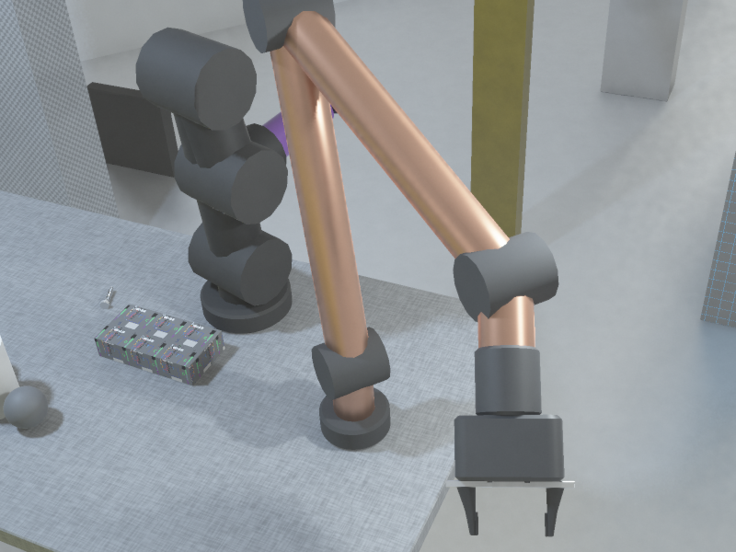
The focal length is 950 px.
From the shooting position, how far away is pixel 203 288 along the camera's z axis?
1452 millimetres

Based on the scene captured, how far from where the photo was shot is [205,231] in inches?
53.31

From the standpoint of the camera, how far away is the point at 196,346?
1.344 m

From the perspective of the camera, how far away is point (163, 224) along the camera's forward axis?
9.920ft

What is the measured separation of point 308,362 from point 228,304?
160 millimetres

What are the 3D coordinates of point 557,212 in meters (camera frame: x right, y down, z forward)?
(0.592, -0.197, 2.966)

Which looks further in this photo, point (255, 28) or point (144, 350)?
point (144, 350)

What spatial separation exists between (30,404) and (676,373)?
5.431 ft

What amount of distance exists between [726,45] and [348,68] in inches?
131.55

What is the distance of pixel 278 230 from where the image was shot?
2.967m

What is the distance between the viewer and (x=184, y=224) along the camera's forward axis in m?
3.018

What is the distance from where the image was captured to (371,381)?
1.174m

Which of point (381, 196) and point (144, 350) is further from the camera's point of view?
point (381, 196)

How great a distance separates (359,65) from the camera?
96.0 cm

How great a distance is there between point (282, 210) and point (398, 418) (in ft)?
6.115

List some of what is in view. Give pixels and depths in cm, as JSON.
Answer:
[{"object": "ball", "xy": [26, 407], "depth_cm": 124.8}]

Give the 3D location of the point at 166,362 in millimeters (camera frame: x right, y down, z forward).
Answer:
(-280, 121, 1327)

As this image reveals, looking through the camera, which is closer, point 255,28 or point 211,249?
point 255,28
